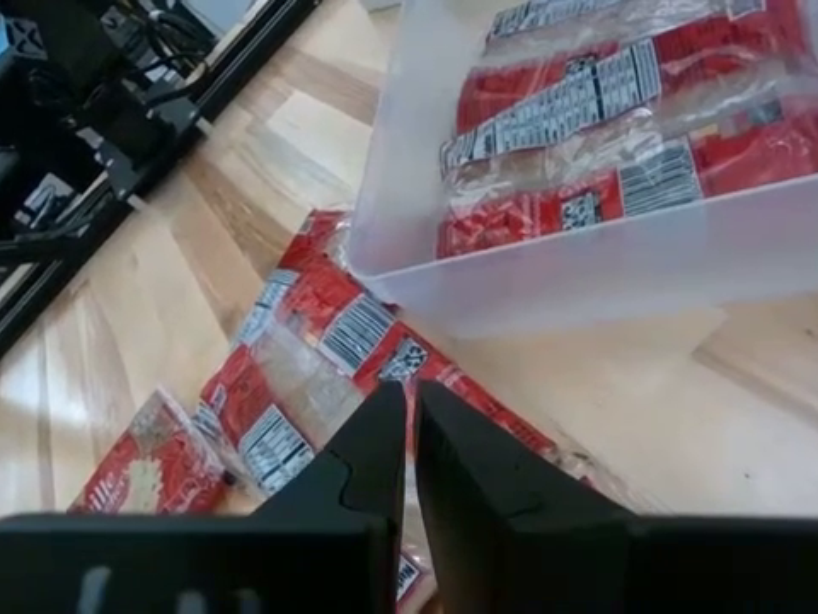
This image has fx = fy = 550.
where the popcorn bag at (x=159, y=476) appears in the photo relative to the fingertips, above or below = below
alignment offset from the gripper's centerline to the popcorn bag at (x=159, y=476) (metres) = left by 0.123, down by 0.141
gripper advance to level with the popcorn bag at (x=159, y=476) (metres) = 0.163
